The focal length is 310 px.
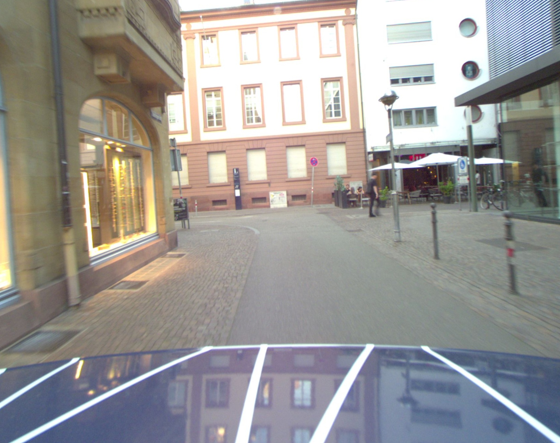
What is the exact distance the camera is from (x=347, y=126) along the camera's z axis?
20.7 m

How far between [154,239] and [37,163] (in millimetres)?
4095

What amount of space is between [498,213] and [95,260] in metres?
13.5

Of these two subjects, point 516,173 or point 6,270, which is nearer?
point 6,270

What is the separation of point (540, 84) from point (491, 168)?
14878 mm

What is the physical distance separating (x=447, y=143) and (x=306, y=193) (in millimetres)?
9865

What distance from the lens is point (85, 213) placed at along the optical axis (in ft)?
19.4

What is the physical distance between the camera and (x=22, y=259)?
3.48 meters

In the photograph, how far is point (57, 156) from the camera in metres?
3.96

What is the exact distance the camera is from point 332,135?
20704 millimetres

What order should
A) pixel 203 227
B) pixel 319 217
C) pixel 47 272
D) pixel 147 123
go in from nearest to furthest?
pixel 47 272
pixel 147 123
pixel 203 227
pixel 319 217

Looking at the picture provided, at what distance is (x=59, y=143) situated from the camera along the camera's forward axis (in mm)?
3973

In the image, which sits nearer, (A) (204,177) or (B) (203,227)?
(B) (203,227)

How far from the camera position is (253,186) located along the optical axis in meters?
21.2

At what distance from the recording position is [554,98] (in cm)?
836

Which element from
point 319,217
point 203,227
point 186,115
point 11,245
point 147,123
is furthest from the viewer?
point 186,115

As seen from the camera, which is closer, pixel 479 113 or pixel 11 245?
pixel 11 245

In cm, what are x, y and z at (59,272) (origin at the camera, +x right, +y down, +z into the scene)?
(-287, 66, 403)

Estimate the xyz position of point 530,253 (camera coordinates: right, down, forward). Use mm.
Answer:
(4913, 590, 6537)

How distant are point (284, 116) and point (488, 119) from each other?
528 inches

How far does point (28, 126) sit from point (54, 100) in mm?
683

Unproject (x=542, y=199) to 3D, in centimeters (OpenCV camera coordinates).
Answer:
(741, -66, 925)

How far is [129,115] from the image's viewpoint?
243 inches
